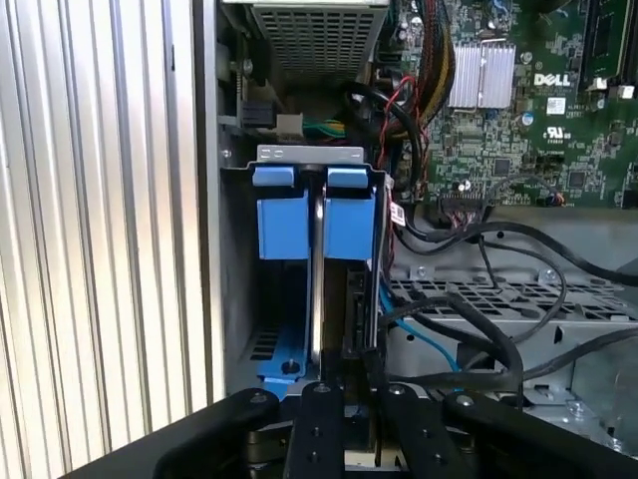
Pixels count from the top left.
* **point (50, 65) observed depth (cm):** 30
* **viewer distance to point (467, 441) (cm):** 10
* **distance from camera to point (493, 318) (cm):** 24
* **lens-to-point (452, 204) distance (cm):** 30
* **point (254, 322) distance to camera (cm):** 27
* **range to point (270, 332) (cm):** 27
